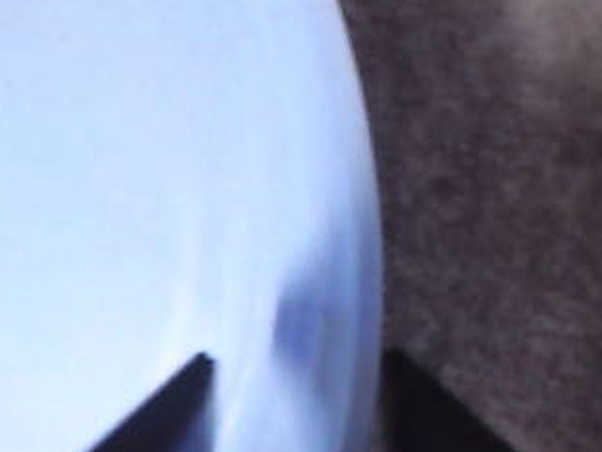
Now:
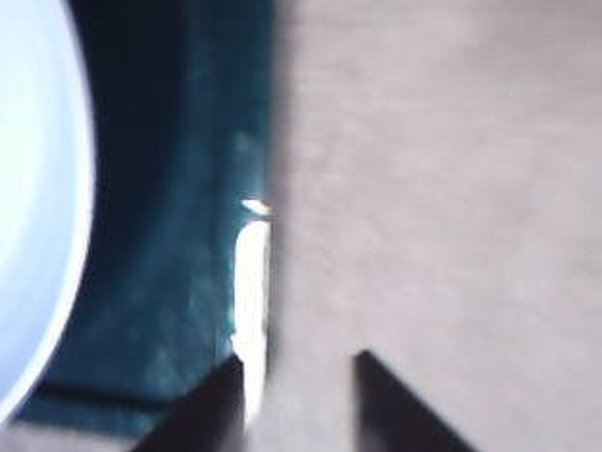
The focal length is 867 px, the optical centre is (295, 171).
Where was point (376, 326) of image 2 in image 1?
out of view
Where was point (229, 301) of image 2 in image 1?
out of view
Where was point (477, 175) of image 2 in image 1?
out of view
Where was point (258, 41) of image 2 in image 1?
out of view
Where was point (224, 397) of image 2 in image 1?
on the gripper
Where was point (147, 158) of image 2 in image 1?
out of view
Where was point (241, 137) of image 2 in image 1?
out of view
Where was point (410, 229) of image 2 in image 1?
out of view
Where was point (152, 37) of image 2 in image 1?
out of view
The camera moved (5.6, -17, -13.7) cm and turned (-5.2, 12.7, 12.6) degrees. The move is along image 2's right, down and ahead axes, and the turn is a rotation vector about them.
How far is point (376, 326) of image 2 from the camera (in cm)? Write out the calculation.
Match in image 1: out of view, so can't triangulate
Depth by eye ~ 20.9 cm
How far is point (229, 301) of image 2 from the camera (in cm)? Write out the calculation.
Match in image 1: out of view, so can't triangulate
Depth by eye ~ 21.1 cm
